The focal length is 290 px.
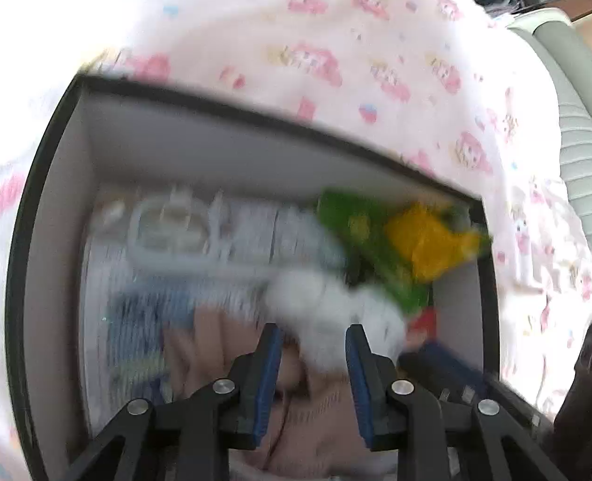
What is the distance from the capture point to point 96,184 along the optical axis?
14.6 cm

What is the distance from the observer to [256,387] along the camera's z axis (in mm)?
79

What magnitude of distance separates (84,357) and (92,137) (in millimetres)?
116

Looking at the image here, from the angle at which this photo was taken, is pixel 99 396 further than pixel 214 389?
Yes

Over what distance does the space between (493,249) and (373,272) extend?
29.9 centimetres

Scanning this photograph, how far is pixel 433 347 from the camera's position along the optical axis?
0.184 m

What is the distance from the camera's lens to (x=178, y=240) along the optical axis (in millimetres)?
151

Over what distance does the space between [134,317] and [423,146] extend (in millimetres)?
399

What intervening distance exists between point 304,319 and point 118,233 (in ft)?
0.379

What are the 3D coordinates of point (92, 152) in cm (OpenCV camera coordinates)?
(-11.4, -5.1, 12.6)

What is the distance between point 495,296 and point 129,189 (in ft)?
0.938

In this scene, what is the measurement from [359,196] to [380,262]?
0.052 metres

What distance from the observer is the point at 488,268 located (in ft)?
0.679

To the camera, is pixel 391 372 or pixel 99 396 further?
pixel 99 396

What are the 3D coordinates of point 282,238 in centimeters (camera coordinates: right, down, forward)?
(-0.9, -0.1, 19.1)

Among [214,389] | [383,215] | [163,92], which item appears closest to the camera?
[214,389]

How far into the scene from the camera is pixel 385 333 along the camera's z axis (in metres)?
0.159

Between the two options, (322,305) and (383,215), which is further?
(383,215)

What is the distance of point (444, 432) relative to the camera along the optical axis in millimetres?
54

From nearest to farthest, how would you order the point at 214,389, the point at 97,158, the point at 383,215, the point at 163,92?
the point at 214,389
the point at 163,92
the point at 97,158
the point at 383,215

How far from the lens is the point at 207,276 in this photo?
6.30 inches

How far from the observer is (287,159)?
16.2 centimetres

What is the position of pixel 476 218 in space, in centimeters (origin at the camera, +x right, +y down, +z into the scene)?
(16.2, -2.2, 22.3)
